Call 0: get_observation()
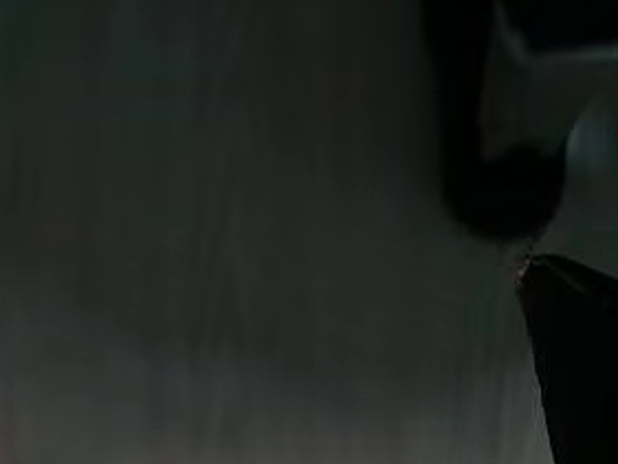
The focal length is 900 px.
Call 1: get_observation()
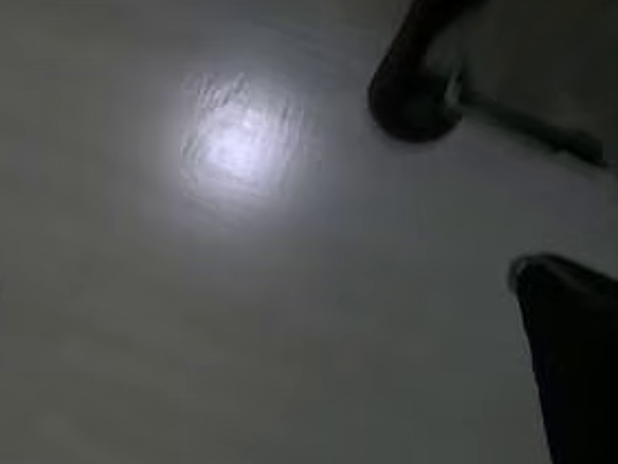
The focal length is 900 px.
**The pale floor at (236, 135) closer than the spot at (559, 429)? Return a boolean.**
False

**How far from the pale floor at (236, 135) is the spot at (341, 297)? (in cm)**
About 13.6 centimetres.

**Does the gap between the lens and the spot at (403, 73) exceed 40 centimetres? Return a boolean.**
True

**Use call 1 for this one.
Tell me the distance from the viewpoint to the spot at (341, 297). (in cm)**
About 63.1 centimetres.

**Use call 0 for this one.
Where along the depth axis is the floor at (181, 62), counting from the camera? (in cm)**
About 47.1 centimetres.

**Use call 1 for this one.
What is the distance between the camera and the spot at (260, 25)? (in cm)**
About 56.7 centimetres.

